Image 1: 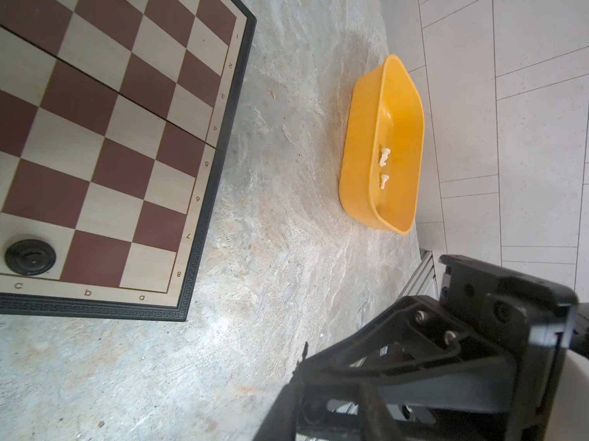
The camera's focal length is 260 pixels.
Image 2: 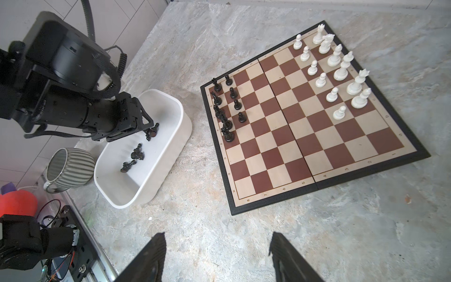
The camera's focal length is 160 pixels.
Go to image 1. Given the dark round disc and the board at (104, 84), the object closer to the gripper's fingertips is the dark round disc.
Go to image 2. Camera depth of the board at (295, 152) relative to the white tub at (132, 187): closer.
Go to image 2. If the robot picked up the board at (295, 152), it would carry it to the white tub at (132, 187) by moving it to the left in the frame.
